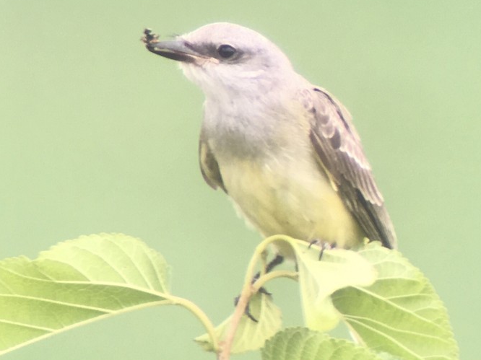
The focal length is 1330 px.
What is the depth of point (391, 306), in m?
0.31
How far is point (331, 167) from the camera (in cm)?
45.2
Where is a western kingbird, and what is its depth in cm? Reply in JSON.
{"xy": [277, 141], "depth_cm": 44.1}
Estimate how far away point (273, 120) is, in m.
0.44
